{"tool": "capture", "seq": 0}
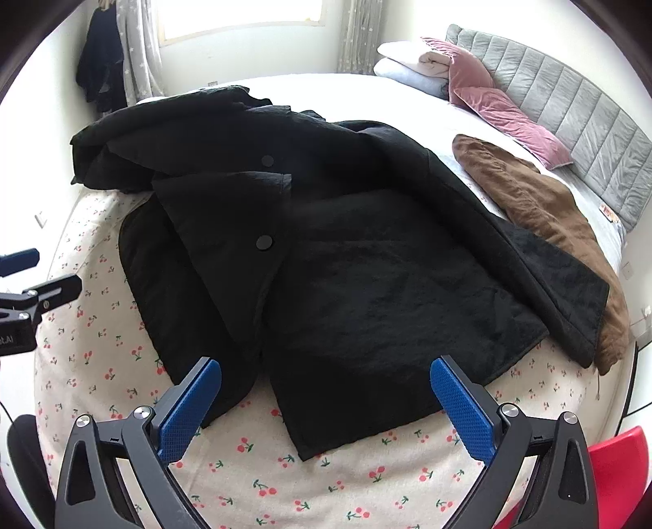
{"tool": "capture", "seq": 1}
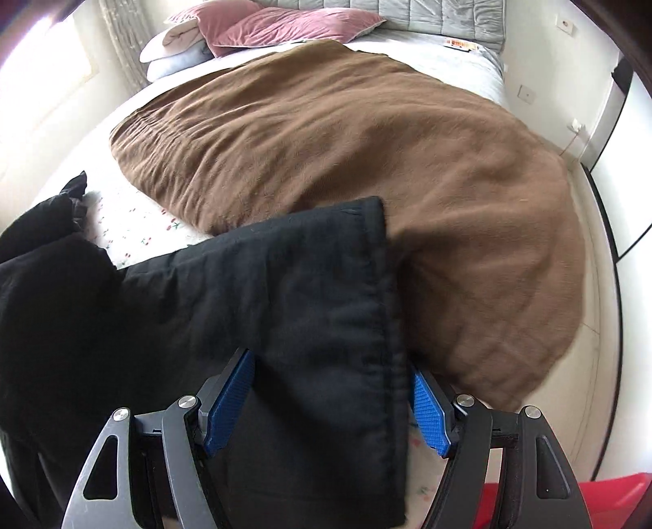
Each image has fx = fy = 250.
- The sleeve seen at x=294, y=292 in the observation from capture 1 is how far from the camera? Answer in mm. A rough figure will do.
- 121 millimetres
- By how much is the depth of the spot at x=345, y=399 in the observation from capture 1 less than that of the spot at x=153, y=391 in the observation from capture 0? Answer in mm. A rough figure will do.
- 70 millimetres
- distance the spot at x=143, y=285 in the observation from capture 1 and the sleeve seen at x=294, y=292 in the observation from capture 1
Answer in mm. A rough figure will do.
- 116 millimetres
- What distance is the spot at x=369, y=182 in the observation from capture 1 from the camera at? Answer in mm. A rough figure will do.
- 145 millimetres
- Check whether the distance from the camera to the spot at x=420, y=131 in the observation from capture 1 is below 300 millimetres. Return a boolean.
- true
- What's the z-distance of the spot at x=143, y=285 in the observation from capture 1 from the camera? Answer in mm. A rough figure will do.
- 141 millimetres
